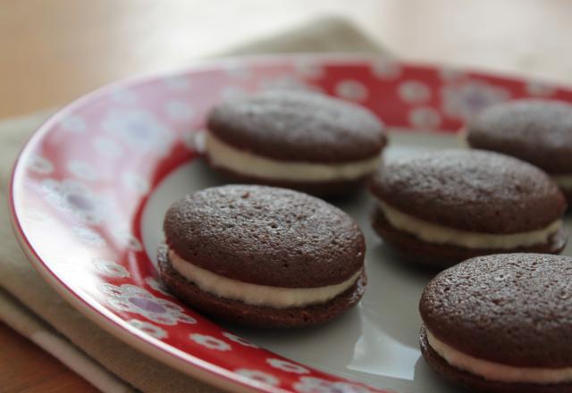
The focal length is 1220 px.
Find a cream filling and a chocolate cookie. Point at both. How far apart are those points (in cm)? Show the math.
Cream filling: at (256, 289), depth ~ 31.8 cm
Chocolate cookie: at (262, 256), depth ~ 31.8 cm
Difference in the image plane ~ 0.9 cm
Depth difference = 31.8 - 31.8 = 0.0 cm
Distance = sqrt(difference in the image plane**2 + depth difference**2) = sqrt(0.9**2 + 0.0**2) = 0.9 cm
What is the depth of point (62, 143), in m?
0.39
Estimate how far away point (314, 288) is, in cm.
32.2
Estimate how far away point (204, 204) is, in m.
0.34
